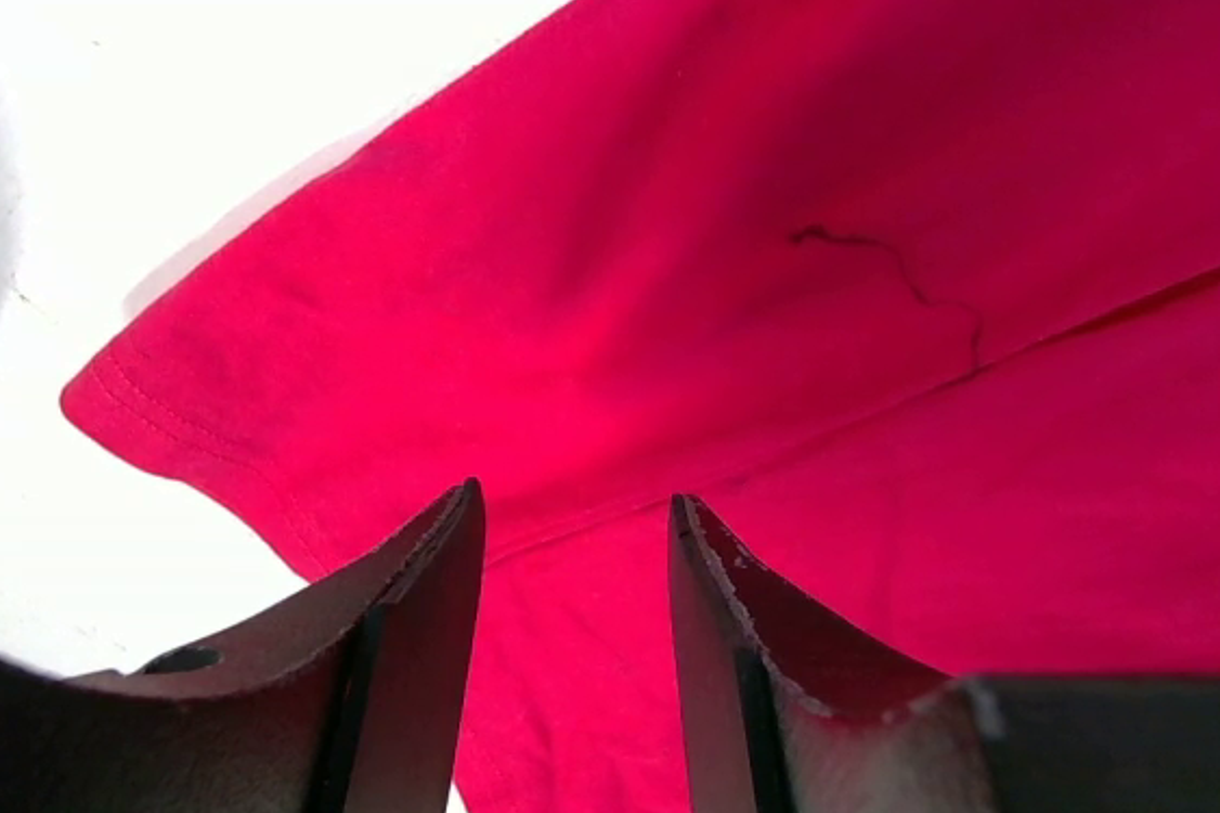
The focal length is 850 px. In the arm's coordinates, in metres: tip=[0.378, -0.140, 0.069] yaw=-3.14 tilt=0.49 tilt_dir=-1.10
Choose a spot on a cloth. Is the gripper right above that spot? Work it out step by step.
Cloth: pixel (874, 228)
Going straight down, the gripper lands at: (642, 383)
Gap right in the image ≈ 0.047 m
Gap up in the image ≈ 0.041 m
Image right, in the arm's axes = (cos(yaw), sin(yaw)) = (cos(-3.14), sin(-3.14)) = (-1.000, -0.002)
Image up, in the arm's axes = (-sin(yaw), cos(yaw)) = (0.002, -1.000)
Move = gap right · image right + gap up · image up = 0.047 · (-1.000, -0.002) + 0.041 · (0.002, -1.000) = (-0.047, -0.041) m
Goal = tip + move = (0.378, -0.140) + (-0.047, -0.041) = (0.331, -0.181) m
Length of the move = √((-0.047)² + (-0.041)²) = 0.062 m
Lined up (within 0.02 m)? 0.062 ≥ 0.02, so no
